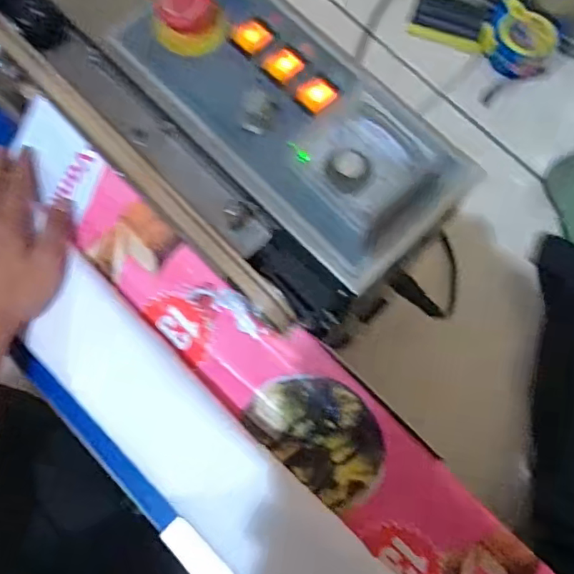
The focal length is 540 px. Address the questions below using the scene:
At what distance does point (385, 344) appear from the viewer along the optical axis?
67.4 centimetres

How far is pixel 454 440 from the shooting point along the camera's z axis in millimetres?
615

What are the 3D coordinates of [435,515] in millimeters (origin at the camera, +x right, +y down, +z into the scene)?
(109, 167, 391)

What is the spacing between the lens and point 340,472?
410 mm

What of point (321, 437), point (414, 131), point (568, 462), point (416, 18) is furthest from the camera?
point (416, 18)

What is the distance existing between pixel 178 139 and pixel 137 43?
0.241 ft

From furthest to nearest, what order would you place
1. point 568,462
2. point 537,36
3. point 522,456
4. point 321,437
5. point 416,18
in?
point 416,18 > point 537,36 > point 522,456 > point 568,462 > point 321,437

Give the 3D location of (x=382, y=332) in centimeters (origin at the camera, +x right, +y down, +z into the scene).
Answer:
(11.9, 5.7, 67.8)

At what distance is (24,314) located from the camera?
1.375 ft

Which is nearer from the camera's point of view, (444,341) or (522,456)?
(522,456)

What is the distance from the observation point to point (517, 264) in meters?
0.626

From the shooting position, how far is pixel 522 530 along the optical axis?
21.08 inches

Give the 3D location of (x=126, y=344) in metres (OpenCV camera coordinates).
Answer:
(-0.127, 0.046, 0.431)

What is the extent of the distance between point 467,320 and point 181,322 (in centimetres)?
36.1

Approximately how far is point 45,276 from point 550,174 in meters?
0.559

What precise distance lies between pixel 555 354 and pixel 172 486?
15.87 inches

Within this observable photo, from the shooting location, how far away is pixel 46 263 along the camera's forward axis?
1.421 feet

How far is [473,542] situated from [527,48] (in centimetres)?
54.4

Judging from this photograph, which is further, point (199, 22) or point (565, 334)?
point (565, 334)

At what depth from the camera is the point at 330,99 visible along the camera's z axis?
378 millimetres

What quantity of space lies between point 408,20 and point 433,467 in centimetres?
58.2

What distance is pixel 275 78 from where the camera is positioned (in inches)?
15.26

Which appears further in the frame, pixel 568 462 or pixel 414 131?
pixel 568 462
